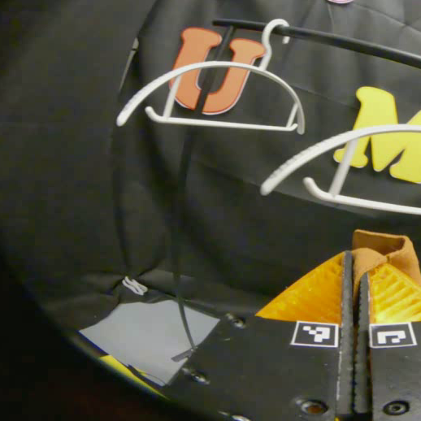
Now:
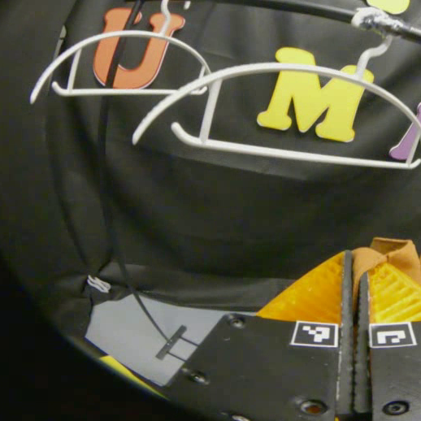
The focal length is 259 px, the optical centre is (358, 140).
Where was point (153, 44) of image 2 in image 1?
[234, 70]
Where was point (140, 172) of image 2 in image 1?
[209, 193]
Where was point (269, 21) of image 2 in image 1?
[350, 58]
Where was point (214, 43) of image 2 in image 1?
[297, 76]
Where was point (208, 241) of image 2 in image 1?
[263, 264]
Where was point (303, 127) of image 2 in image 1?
[378, 166]
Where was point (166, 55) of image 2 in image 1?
[248, 82]
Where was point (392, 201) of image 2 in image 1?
out of view
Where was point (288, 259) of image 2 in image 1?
hidden
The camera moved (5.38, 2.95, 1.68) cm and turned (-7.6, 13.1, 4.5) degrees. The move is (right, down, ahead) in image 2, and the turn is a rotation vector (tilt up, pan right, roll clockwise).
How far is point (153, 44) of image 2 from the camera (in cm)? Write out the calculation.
Same point in image 1: (234, 70)
Lens distortion: too large to triangulate
Depth ≈ 52.5 cm
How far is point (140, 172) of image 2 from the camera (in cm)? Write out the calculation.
Same point in image 1: (209, 193)
Lens distortion: too large to triangulate
Depth ≈ 59.6 cm
